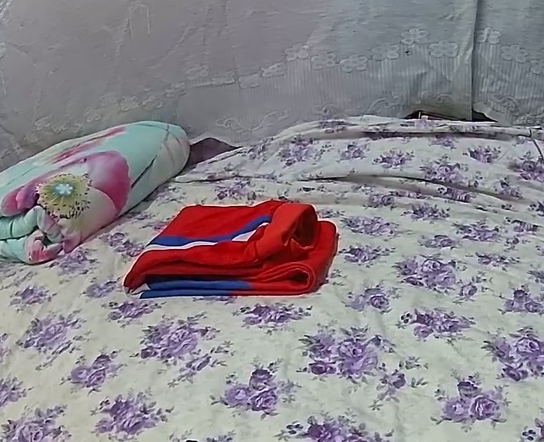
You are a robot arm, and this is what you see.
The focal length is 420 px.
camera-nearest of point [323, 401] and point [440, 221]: Point [323, 401]
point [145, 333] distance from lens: 39 centimetres
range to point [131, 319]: 42 centimetres
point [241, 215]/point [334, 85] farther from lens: Point [334, 85]
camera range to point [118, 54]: 89 centimetres
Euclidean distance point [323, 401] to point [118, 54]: 90 centimetres
